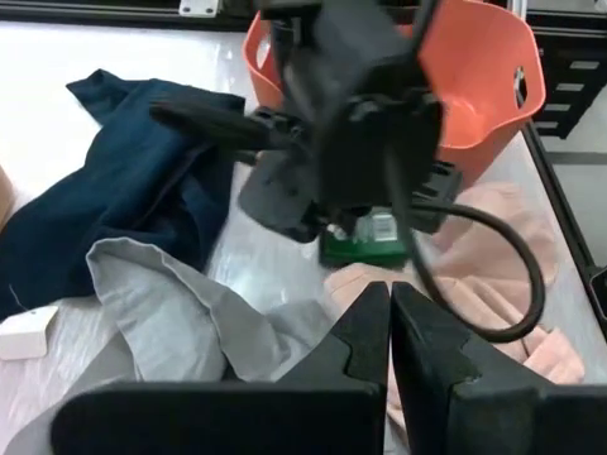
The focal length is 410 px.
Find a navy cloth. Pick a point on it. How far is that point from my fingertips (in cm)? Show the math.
Where the fingertips would meet: pixel (392, 303), depth ≈ 11.0 cm
Navy cloth: pixel (147, 191), depth ≈ 37.2 cm
Ahead = object depth - fingertip depth = 37.2 - 11.0 = 26.2 cm
Right of the fingertips ≈ -19.9 cm
Down from the fingertips ≈ -5.5 cm
Total distance = sqrt(ahead^2 + right^2 + down^2) = sqrt(26.2^2 + (-19.9)^2 + (-5.5)^2) = 33.4 cm
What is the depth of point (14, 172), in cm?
41.3
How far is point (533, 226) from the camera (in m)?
0.367
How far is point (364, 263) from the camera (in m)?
0.356
